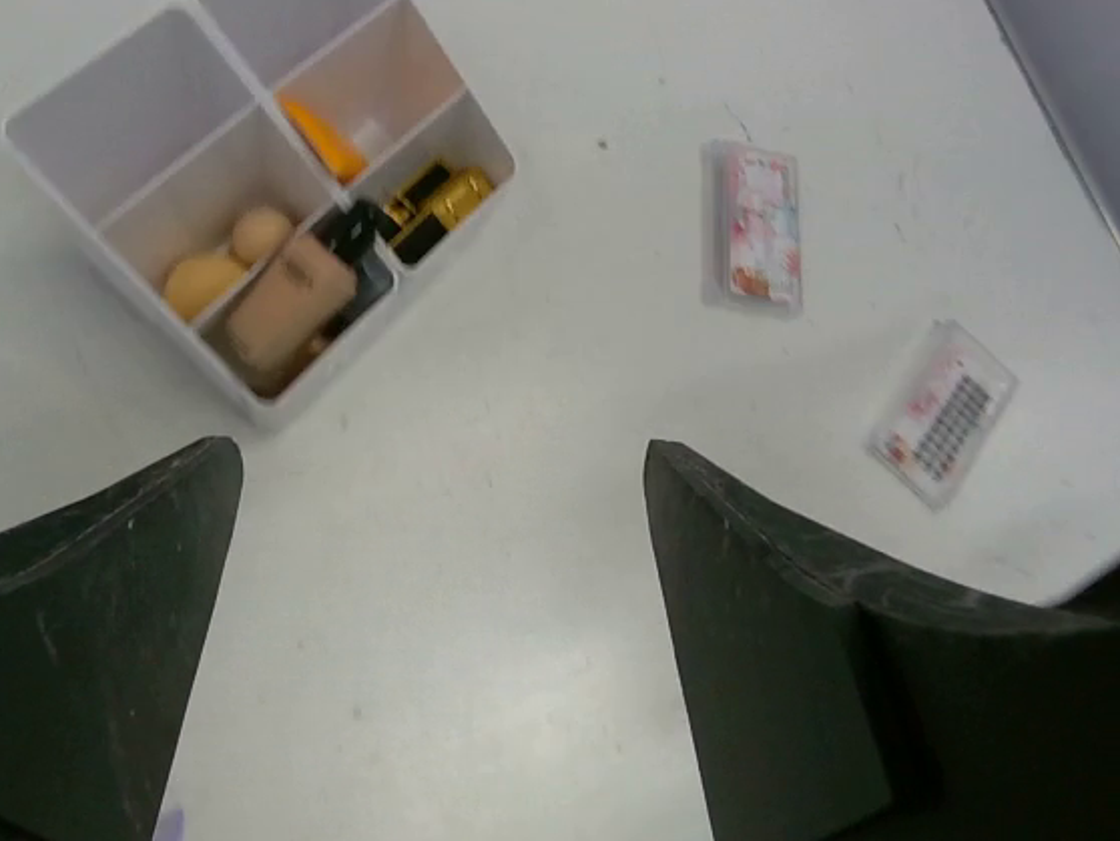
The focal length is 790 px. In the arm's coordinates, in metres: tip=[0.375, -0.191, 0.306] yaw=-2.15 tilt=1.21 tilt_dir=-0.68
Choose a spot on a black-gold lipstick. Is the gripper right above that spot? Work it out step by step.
Black-gold lipstick: pixel (440, 199)
Spot straight below the gripper: (323, 560)
Offset right in the image ≈ 0.048 m
Offset up in the image ≈ 0.190 m
Image right, in the arm's axes = (cos(yaw), sin(yaw)) = (cos(-2.15), sin(-2.15)) = (-0.547, -0.837)
Image up, in the arm's axes = (-sin(yaw), cos(yaw)) = (0.837, -0.547)
Move = offset right * image right + offset up * image up = 0.048 * (-0.547, -0.837) + 0.190 * (0.837, -0.547) = (0.133, -0.144) m
New position = tip + move = (0.375, -0.191) + (0.133, -0.144) = (0.508, -0.335) m
Length of the move = sqrt(0.133^2 + (-0.144)^2) = 0.196 m
Lined up (within 0.02 m)? 0.196 >= 0.02, so no
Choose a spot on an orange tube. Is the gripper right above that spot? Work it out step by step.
Orange tube: pixel (322, 137)
Spot straight below the gripper: (323, 560)
Offset right in the image ≈ -0.019 m
Offset up in the image ≈ 0.190 m
Image right, in the arm's axes = (cos(yaw), sin(yaw)) = (cos(-2.15), sin(-2.15)) = (-0.547, -0.837)
Image up, in the arm's axes = (-sin(yaw), cos(yaw)) = (0.837, -0.547)
Move = offset right * image right + offset up * image up = -0.019 * (-0.547, -0.837) + 0.190 * (0.837, -0.547) = (0.169, -0.088) m
New position = tip + move = (0.375, -0.191) + (0.169, -0.088) = (0.544, -0.279) m
Length of the move = sqrt(0.169^2 + (-0.088)^2) = 0.191 m
Lined up (within 0.02 m)? 0.191 >= 0.02, so no
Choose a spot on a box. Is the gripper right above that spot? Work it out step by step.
Box: pixel (298, 3)
Spot straight below the gripper: (323, 560)
Offset right in the image ≈ -0.037 m
Offset up in the image ≈ 0.270 m
Image right, in the arm's axes = (cos(yaw), sin(yaw)) = (cos(-2.15), sin(-2.15)) = (-0.547, -0.837)
Image up, in the arm's axes = (-sin(yaw), cos(yaw)) = (0.837, -0.547)
Move = offset right * image right + offset up * image up = -0.037 * (-0.547, -0.837) + 0.270 * (0.837, -0.547) = (0.246, -0.117) m
New position = tip + move = (0.375, -0.191) + (0.246, -0.117) = (0.621, -0.308) m
Length of the move = sqrt(0.246^2 + (-0.117)^2) = 0.272 m
Lined up (within 0.02 m)? 0.272 >= 0.02, so no
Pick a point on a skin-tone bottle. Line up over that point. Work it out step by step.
Skin-tone bottle: pixel (294, 304)
Spot straight below the gripper: (323, 560)
Offset right in the image ≈ -0.027 m
Offset up in the image ≈ 0.103 m
Image right, in the arm's axes = (cos(yaw), sin(yaw)) = (cos(-2.15), sin(-2.15)) = (-0.547, -0.837)
Image up, in the arm's axes = (-sin(yaw), cos(yaw)) = (0.837, -0.547)
Move = offset right * image right + offset up * image up = -0.027 * (-0.547, -0.837) + 0.103 * (0.837, -0.547) = (0.101, -0.034) m
New position = tip + move = (0.375, -0.191) + (0.101, -0.034) = (0.476, -0.225) m
Length of the move = sqrt(0.101^2 + (-0.034)^2) = 0.107 m
Lined up before the move (within 0.02 m)? 0.107 >= 0.02, so no
